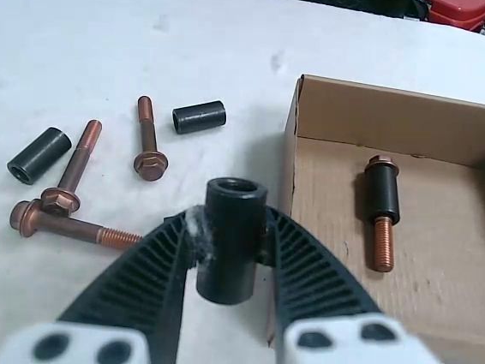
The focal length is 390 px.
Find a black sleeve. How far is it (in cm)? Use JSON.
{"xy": [233, 196], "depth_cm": 11.7}
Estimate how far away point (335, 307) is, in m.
0.086
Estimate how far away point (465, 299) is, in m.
0.215
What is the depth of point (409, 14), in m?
0.741
